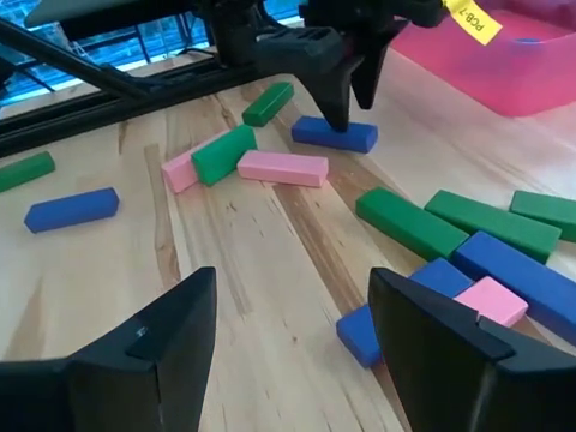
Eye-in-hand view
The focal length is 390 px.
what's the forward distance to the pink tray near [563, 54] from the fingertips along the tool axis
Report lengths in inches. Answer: 9.1 in
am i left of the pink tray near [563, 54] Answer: yep
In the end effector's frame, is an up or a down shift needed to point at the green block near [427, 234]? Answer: down
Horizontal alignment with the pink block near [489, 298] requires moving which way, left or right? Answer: right
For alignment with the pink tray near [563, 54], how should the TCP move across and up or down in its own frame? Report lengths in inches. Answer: 8.6 in to the right / 2.7 in up
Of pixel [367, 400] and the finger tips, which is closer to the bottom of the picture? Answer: pixel [367, 400]
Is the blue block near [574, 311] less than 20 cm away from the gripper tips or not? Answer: yep
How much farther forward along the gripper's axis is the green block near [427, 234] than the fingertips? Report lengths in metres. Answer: 0.127 m
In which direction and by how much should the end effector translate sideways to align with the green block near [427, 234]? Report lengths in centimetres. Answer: 8.8 cm to the right
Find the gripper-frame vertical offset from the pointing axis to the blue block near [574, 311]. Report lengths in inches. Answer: 2.1 in down
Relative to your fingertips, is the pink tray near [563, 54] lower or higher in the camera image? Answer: higher
